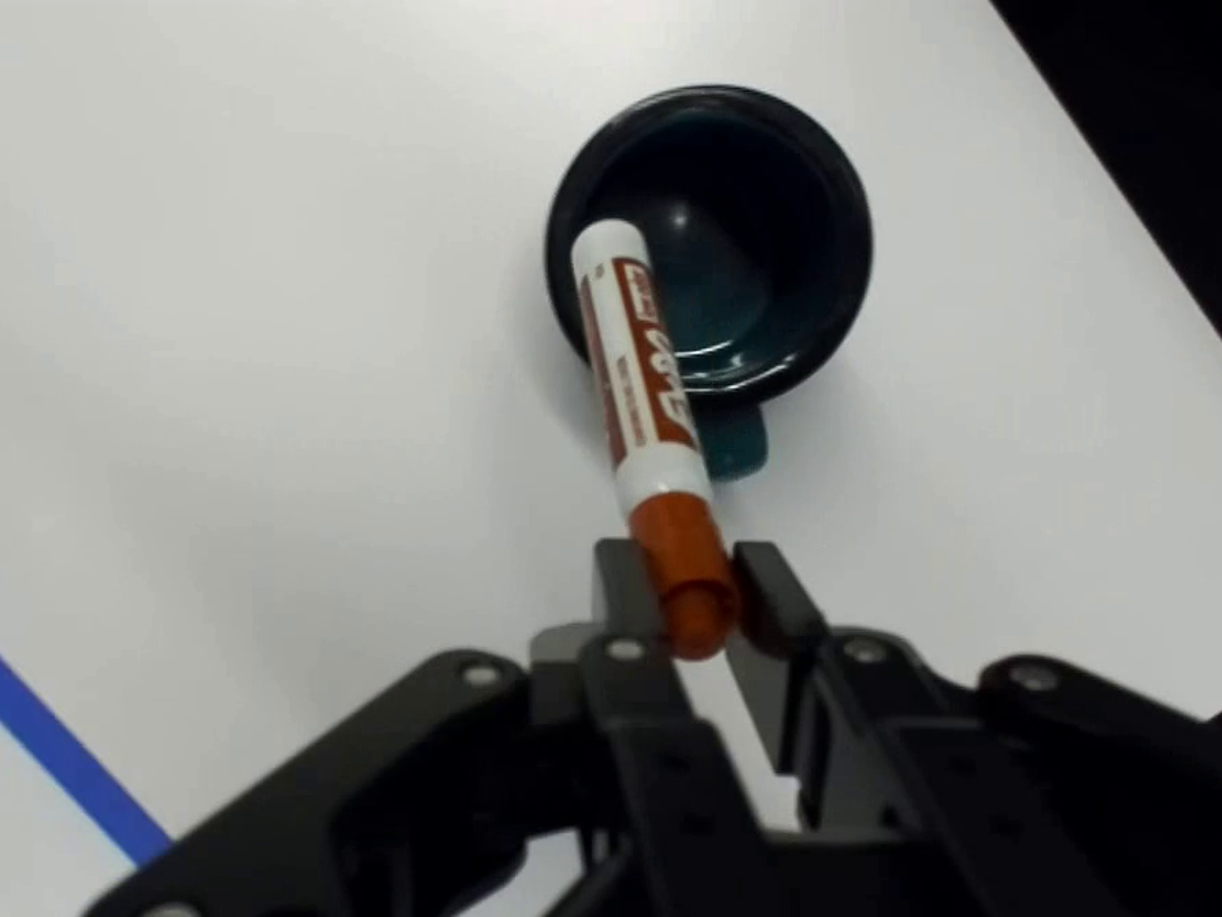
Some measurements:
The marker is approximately 1.7 cm in width.
